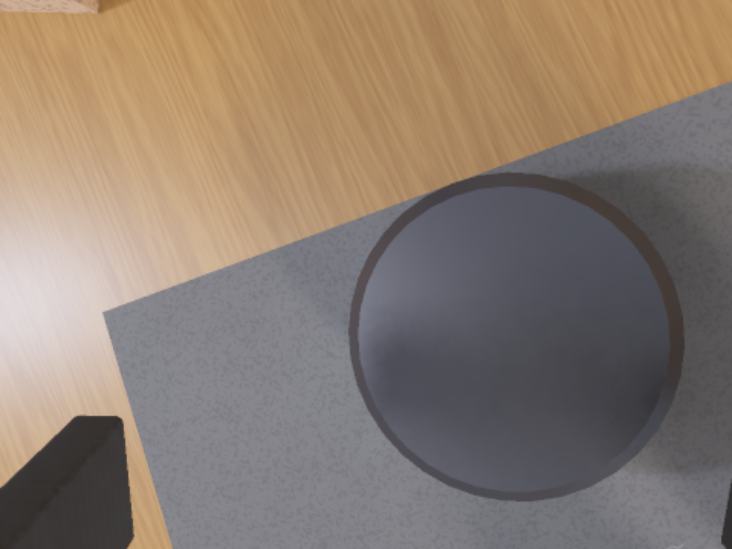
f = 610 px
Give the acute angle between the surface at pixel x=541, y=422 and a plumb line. 90 deg
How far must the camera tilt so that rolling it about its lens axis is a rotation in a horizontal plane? 17 deg
